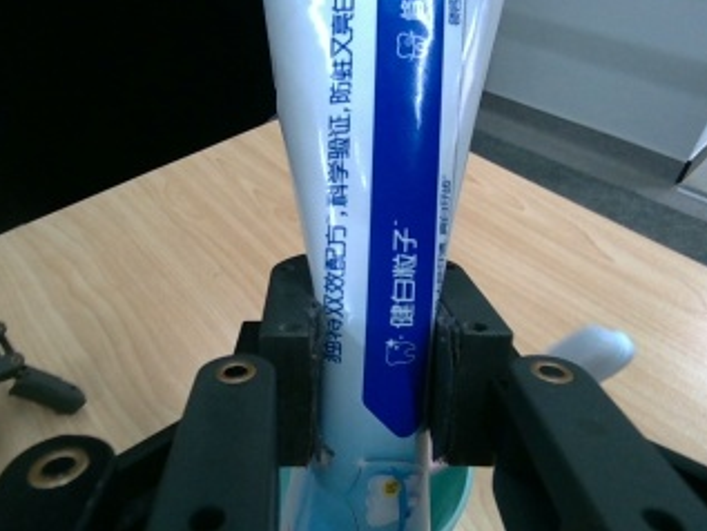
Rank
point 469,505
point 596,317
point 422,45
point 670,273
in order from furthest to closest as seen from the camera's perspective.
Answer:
1. point 670,273
2. point 596,317
3. point 469,505
4. point 422,45

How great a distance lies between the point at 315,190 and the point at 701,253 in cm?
155.2

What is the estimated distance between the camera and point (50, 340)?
13.32 inches

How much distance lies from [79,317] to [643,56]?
1.560 meters

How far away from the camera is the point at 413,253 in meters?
0.080

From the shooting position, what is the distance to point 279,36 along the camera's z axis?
7.7 cm

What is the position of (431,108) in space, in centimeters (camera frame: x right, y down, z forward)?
(1.2, -2.4, 7.6)

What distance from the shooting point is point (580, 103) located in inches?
61.54

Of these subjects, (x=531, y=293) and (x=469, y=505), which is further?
(x=531, y=293)

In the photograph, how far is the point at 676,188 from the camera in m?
1.478

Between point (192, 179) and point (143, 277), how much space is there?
0.140 meters

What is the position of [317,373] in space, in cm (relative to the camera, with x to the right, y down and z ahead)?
(-0.6, 1.8, 8.0)

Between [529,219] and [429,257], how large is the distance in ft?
1.249

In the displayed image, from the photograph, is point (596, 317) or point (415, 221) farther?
point (596, 317)

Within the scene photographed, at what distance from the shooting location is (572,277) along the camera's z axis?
383 mm

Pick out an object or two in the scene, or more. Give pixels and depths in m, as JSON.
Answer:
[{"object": "blue-and-white toothpaste tube", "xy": [373, 221], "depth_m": 0.078}]

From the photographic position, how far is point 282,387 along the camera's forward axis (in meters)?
0.075

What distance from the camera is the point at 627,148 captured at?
1.513 meters
